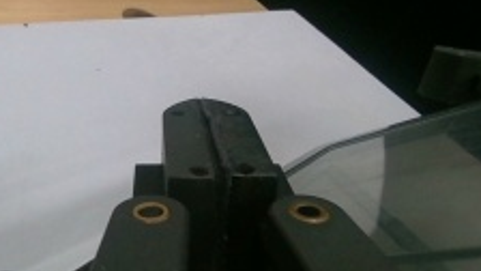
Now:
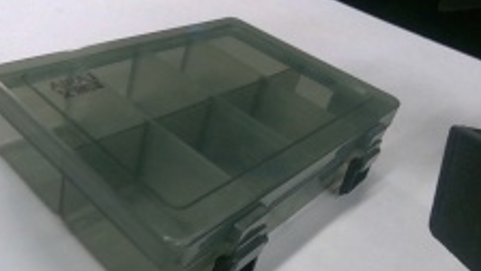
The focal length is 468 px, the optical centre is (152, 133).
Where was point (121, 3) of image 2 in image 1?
[167, 59]
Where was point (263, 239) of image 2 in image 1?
out of view
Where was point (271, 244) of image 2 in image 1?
out of view
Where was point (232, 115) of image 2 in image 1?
out of view
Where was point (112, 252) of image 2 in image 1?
out of view
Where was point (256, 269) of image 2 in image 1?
out of view
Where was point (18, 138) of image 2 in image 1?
out of view
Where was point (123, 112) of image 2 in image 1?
out of view
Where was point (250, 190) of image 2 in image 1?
out of view
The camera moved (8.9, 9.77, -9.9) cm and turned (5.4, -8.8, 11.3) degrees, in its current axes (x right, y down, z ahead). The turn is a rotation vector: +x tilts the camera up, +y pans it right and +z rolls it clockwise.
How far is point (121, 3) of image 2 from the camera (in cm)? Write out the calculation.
In image 1: (167, 59)
Lens distortion: small
Without the rotation = (167, 59) rotated by (-5.4, 8.8, -11.3) degrees = (228, 94)
Disparity in x = 228 − 121 = 107 px
Pixels from centre = 228 − 152 = 76 px
Depth = (focal length × move right − pixels from centre × move ahead) ÷ disparity = (468 × 8.9 − 76 × (-9.9)) ÷ 107 = (4165.2 − (-752.4)) ÷ 107 = 4917.6 ÷ 107 = 46.0 cm
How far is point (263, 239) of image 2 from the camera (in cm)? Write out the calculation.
In image 1: out of view, so can't triangulate
Depth by eye ≈ 19.0 cm
